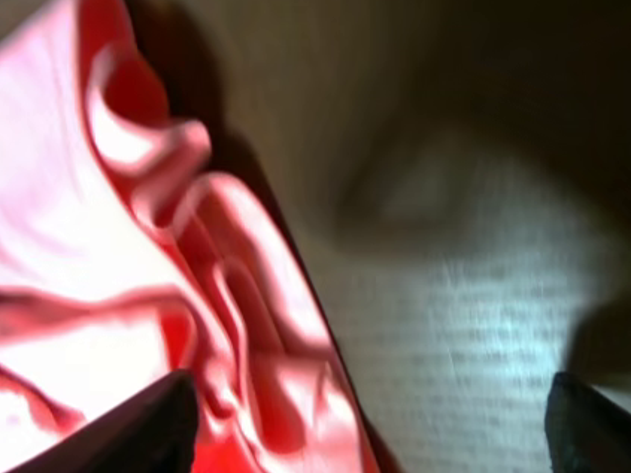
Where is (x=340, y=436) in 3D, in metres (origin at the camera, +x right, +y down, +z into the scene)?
(0.007, 0.055, 0.134)

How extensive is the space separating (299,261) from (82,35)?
0.252ft

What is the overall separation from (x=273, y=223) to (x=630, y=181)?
3.27 inches

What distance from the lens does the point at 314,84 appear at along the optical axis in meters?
0.110

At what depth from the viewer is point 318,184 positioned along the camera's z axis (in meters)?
0.118

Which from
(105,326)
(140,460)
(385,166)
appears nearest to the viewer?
(140,460)

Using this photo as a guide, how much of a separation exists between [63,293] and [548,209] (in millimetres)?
157

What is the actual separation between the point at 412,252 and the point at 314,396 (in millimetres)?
52

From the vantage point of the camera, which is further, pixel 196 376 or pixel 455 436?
pixel 196 376

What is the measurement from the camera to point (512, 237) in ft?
0.310

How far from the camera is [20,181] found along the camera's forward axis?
0.544 feet

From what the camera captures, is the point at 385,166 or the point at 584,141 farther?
the point at 385,166

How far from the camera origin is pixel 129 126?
0.120 meters

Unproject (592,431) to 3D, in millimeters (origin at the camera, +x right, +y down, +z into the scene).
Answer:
(44, 31, 72)

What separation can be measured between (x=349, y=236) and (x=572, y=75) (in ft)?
0.196

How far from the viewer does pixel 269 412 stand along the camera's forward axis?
137mm

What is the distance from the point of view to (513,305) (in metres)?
0.099

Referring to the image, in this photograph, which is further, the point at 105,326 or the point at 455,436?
the point at 105,326

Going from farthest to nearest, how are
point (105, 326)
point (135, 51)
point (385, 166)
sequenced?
point (105, 326)
point (135, 51)
point (385, 166)

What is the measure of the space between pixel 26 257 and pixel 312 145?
118 millimetres

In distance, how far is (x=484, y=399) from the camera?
111 millimetres

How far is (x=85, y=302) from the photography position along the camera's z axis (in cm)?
16.8

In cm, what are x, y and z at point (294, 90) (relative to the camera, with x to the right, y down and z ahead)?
(-0.4, -3.4, 11.3)
